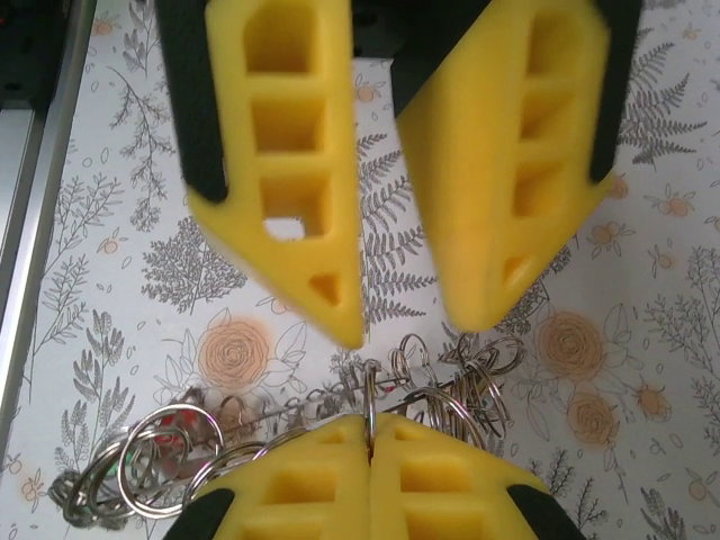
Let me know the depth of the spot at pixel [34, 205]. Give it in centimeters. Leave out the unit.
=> 26.7
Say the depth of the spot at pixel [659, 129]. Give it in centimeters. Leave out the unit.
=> 31.1
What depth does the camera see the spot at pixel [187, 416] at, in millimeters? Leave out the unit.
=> 224
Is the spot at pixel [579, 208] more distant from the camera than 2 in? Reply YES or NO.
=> YES
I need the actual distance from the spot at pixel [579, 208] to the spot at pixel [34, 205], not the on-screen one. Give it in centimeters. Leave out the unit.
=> 30.7
